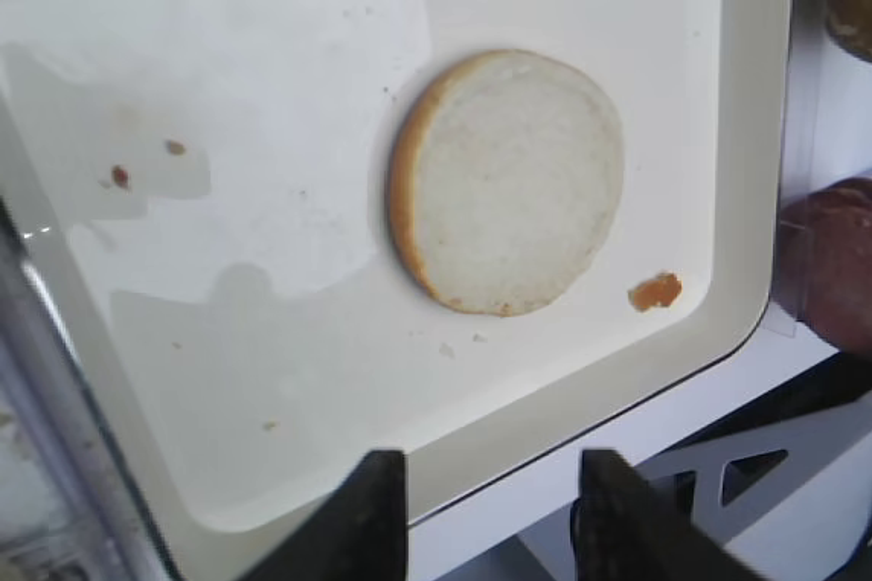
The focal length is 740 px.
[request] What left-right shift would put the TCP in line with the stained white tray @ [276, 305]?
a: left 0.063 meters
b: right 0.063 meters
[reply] a
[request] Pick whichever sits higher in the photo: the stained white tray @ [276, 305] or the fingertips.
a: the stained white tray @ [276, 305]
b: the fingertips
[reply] a
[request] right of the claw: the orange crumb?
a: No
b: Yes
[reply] b
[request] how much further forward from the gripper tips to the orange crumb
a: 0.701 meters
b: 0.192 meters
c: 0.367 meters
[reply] b
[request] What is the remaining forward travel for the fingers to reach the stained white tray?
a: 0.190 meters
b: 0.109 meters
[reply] b
